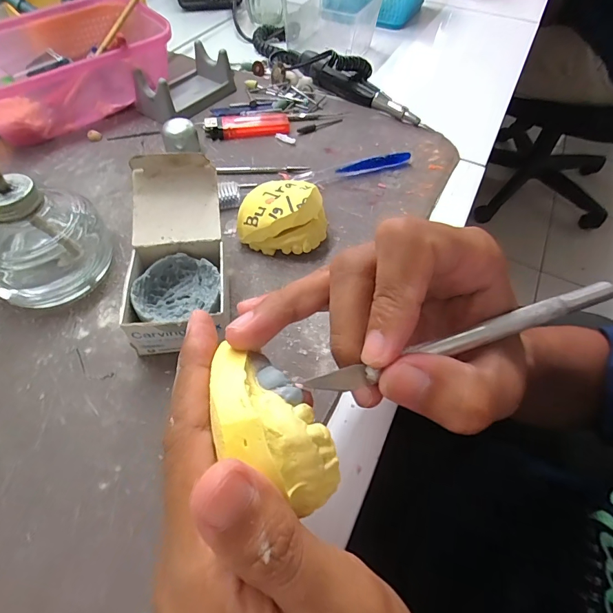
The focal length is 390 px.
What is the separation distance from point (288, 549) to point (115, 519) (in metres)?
0.119

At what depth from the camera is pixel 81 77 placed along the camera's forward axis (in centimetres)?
30.1

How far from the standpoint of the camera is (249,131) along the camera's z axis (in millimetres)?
346

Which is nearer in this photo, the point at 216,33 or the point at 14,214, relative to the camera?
the point at 14,214

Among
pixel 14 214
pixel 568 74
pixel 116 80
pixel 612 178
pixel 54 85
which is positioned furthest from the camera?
pixel 612 178

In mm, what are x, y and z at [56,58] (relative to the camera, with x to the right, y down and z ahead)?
(-245, -242, 338)

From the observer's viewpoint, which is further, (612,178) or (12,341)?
(612,178)

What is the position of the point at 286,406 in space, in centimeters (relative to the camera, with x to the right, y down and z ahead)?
(-0.7, 3.1, 12.9)

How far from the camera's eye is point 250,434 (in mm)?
119

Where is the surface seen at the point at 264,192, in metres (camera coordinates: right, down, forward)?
(-0.030, -0.081, 0.263)

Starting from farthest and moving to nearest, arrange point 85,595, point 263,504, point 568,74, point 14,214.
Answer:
point 568,74, point 14,214, point 85,595, point 263,504

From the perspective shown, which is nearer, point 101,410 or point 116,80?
point 101,410

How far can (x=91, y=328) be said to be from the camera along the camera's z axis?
23.3cm

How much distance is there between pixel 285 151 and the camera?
34.0 centimetres

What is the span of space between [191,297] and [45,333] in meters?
0.091

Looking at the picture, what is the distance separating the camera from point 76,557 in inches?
6.96

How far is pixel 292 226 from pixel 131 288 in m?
0.105

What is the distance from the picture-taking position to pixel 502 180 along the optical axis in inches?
56.35

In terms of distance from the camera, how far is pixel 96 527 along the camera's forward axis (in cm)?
18.3

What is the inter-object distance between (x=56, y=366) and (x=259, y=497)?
0.568 feet

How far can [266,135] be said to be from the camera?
1.139ft

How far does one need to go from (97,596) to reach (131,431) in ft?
0.210

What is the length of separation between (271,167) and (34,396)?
0.231m
